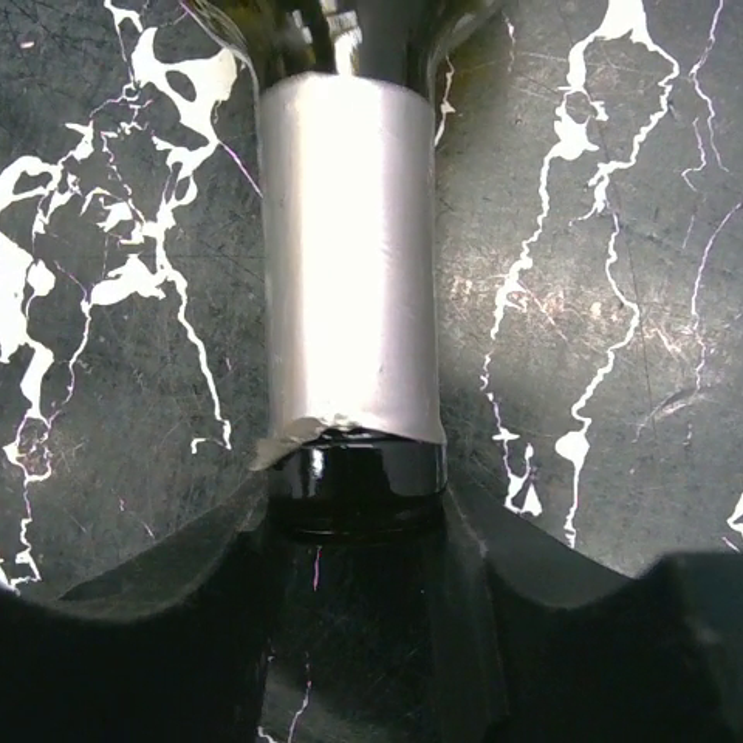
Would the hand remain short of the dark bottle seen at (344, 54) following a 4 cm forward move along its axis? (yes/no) no
